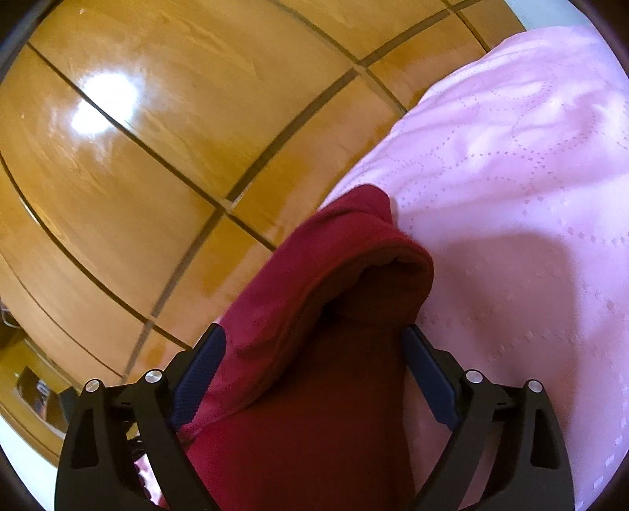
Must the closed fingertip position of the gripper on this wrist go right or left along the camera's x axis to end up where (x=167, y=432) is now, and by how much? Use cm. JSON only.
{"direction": "left", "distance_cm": 4.2}

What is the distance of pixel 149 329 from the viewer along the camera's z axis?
533 millimetres

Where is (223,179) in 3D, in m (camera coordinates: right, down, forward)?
(-0.166, -0.154, 0.407)

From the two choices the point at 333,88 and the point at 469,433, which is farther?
the point at 333,88

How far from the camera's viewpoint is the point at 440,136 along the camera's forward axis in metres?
0.233

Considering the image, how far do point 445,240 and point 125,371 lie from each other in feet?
3.097

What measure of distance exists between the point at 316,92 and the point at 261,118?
0.361 feet

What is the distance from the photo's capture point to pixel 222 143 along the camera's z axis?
1.230 ft

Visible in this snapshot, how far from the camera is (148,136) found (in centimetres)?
33.5

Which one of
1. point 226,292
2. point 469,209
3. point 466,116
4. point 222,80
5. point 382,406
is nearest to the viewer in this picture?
point 382,406

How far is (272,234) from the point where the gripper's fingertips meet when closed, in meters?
0.364

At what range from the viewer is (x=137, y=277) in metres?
0.465

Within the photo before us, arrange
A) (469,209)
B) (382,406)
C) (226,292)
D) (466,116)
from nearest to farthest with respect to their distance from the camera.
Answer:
(382,406) → (469,209) → (466,116) → (226,292)

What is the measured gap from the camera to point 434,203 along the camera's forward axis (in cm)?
17.9

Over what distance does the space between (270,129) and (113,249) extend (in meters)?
0.445

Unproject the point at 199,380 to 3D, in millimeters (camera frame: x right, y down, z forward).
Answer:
(-47, 48, 83)

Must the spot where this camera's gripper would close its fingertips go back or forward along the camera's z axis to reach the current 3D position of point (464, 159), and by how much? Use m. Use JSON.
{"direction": "forward", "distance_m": 0.052}

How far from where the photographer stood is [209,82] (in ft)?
1.028

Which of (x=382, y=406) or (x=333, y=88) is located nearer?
(x=382, y=406)

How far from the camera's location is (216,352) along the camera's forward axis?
10.3 centimetres

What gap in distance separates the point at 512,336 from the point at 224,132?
46.4 centimetres

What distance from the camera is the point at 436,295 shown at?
13.2 centimetres

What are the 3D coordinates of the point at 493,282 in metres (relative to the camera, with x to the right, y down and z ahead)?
(0.095, 0.010, 0.104)

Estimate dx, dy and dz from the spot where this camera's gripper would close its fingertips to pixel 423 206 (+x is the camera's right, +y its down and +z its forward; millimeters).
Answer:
(92, -85, 59)

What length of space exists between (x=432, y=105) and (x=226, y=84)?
1.164 feet

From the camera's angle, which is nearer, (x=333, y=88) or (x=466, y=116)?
(x=466, y=116)

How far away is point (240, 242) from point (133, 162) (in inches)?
11.34
